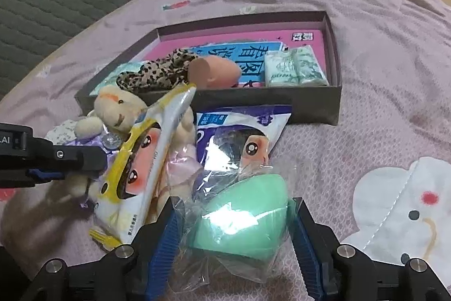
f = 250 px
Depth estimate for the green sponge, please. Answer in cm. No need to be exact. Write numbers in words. ten centimetres
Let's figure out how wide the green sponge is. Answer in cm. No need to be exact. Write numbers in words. four centimetres
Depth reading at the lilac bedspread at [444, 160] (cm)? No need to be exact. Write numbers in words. fifteen centimetres
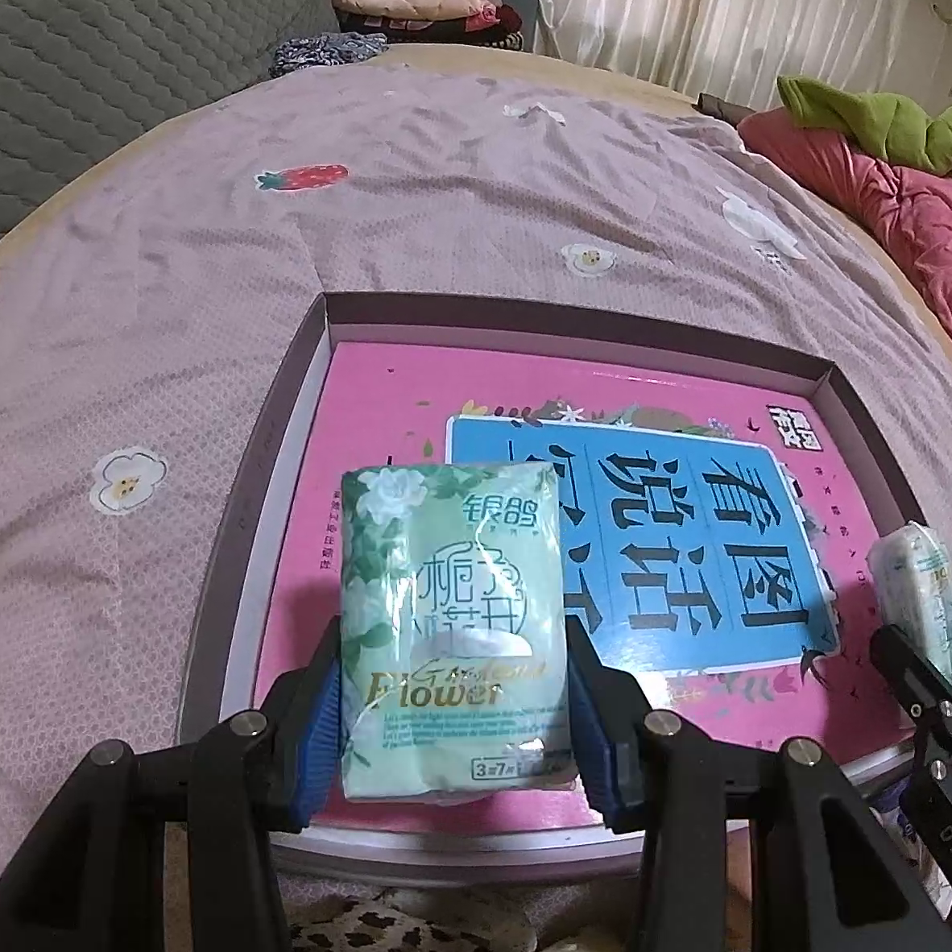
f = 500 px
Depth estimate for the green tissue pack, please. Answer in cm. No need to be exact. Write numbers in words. ten centimetres
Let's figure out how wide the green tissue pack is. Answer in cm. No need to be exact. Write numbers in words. five centimetres
